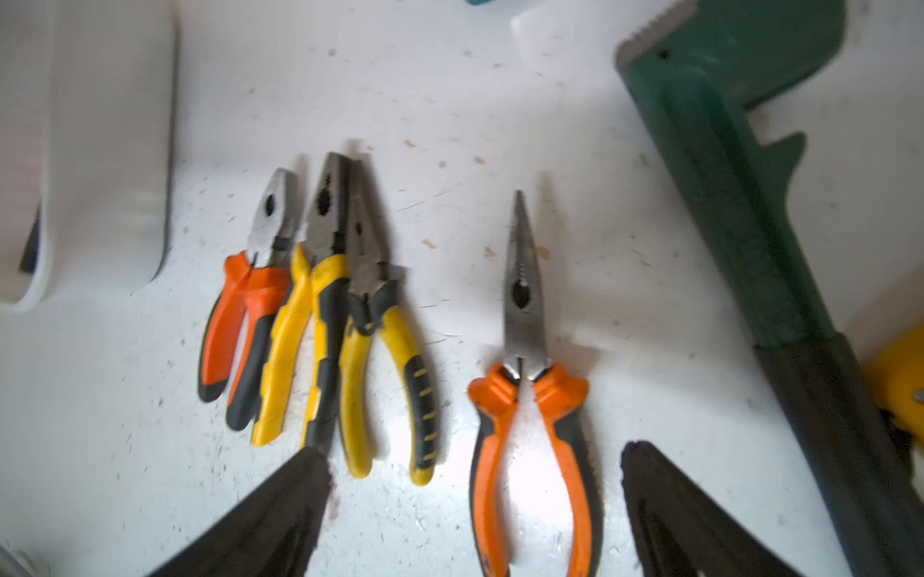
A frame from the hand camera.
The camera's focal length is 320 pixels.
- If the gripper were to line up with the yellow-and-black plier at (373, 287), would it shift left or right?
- left
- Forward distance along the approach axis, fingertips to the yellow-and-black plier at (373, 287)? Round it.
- 3 inches
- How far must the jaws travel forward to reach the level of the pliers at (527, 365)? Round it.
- 2 inches
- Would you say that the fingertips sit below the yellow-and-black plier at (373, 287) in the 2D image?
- yes
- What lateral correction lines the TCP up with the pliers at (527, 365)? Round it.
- right by 1 inch
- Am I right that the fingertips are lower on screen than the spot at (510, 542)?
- no
